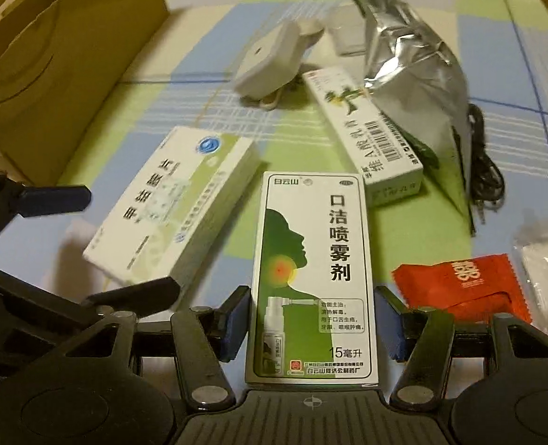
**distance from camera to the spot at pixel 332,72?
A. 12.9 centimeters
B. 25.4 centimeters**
B.

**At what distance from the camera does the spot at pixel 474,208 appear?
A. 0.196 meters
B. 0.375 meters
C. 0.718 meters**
A.

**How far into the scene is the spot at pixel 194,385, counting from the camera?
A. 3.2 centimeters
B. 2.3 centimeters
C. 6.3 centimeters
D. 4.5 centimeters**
C.

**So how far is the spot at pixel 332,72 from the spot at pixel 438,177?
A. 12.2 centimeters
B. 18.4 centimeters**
A.

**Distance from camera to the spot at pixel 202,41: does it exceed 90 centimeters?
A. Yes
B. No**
B.

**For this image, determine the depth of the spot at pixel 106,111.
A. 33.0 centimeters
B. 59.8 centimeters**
A.

